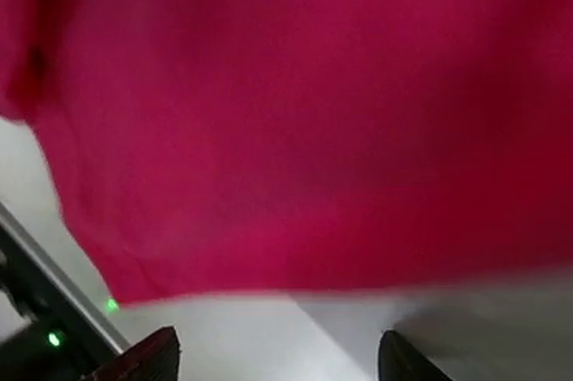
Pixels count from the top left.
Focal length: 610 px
Prompt: Is the cloth near 326,91 less than 40 mm from where the fingers end?
A) Yes
B) No
Response: B) No

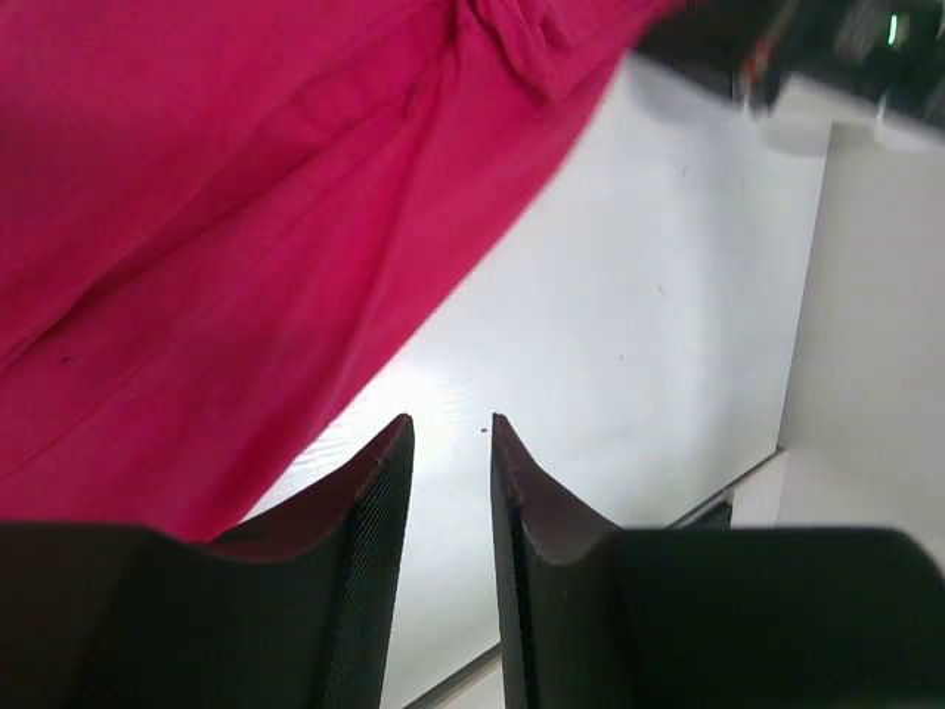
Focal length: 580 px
Prompt: Is the cloth near 247,188 less than 90 mm from where the fingers end?
A) Yes
B) No
Response: B) No

